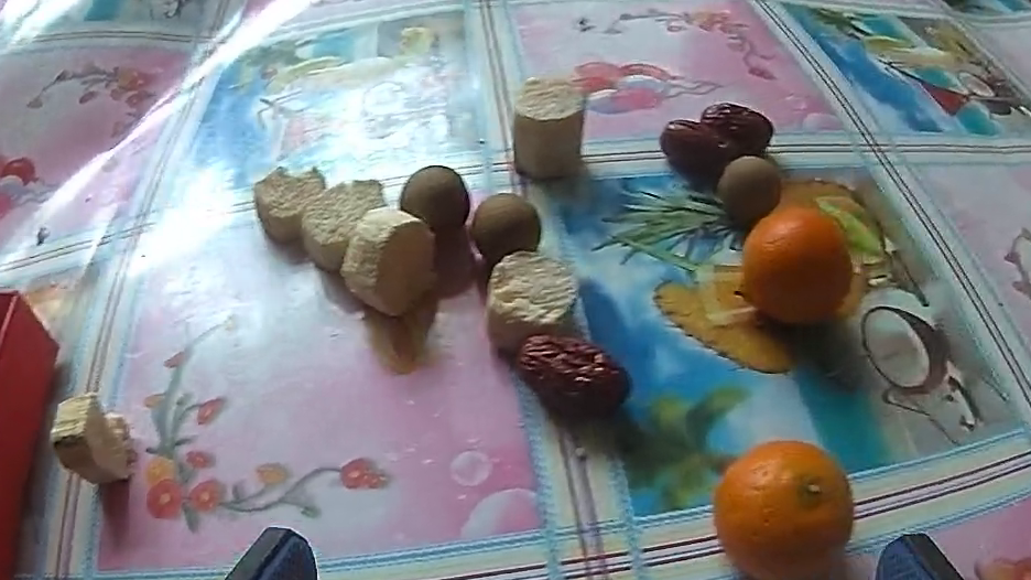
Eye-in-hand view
Question: Going from the top of the image toward the bottom, which do you get to later: the upright pale cylinder at column 547, row 128 or the dried red date?
Answer: The dried red date.

Question: Scrolling through this picture from its lower end, which of the upright pale cylinder at column 547, row 128 or the dried red date do you come across first?
Answer: The dried red date.

